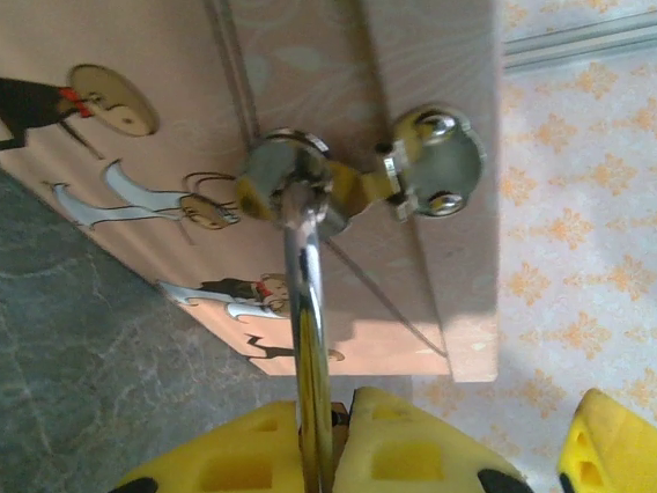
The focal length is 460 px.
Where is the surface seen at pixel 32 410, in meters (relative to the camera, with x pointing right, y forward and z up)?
(-0.055, 0.083, -0.030)

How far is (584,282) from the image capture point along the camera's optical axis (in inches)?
23.58

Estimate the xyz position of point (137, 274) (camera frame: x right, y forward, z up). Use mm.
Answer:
(-48, 113, -7)

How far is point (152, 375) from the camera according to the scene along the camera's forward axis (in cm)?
11.5

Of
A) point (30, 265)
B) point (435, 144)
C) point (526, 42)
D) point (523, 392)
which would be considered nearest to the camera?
point (435, 144)

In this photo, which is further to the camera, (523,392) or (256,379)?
(523,392)

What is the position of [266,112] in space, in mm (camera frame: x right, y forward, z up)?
(-9, 63, 19)

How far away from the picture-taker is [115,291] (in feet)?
0.348

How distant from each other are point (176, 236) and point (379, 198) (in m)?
0.047

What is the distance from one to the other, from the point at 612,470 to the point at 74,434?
0.621ft

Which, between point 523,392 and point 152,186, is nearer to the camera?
point 152,186

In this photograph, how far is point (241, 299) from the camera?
12.0cm

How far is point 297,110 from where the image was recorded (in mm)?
62

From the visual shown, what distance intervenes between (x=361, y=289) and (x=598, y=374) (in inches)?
23.25

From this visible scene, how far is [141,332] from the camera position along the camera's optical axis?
11.3cm

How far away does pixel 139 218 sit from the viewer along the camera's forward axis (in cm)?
9.1

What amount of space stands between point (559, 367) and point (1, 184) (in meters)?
0.639

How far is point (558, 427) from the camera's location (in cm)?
57.0

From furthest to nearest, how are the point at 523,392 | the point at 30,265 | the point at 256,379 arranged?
1. the point at 523,392
2. the point at 256,379
3. the point at 30,265

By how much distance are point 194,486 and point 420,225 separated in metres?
0.053

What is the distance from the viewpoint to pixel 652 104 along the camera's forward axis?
0.622m

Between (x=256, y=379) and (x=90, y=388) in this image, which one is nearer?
(x=90, y=388)

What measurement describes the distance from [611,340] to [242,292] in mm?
605
